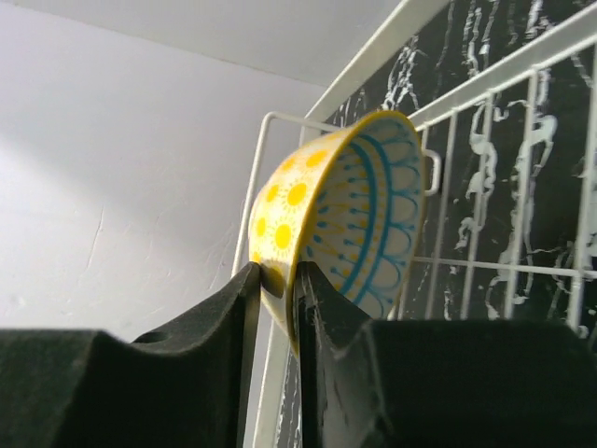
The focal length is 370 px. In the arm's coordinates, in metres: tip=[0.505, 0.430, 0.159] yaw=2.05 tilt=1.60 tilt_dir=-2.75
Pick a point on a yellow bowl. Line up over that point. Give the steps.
Yellow bowl: pixel (340, 205)
Spot straight below the gripper: (542, 314)
Offset right in the image: about -0.006 m
Offset up in the image: about 0.055 m
Image right, in the arm's axes = (cos(yaw), sin(yaw)) = (cos(2.05), sin(2.05)) = (-0.461, 0.887)
Image up, in the arm's axes = (-sin(yaw), cos(yaw)) = (-0.887, -0.461)
Move = offset right * image right + offset up * image up = -0.006 * (-0.461, 0.887) + 0.055 * (-0.887, -0.461) = (-0.046, -0.031) m
Target = tip + move = (0.505, 0.430) + (-0.046, -0.031) = (0.459, 0.399) m
Distance to move = sqrt((-0.046)^2 + (-0.031)^2) = 0.055 m
Lined up to begin with (within 0.02 m)? 0.055 >= 0.02, so no
